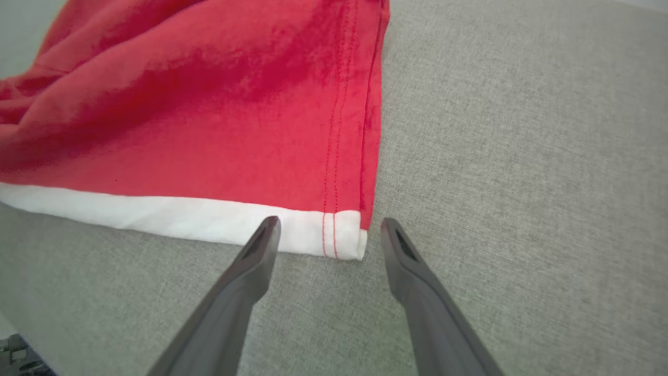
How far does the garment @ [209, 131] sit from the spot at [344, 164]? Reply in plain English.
Close to 7.7 centimetres.
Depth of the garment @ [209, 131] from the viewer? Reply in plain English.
Looks like 14.1 centimetres.
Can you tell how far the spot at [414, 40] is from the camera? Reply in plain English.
Approximately 16.9 centimetres.
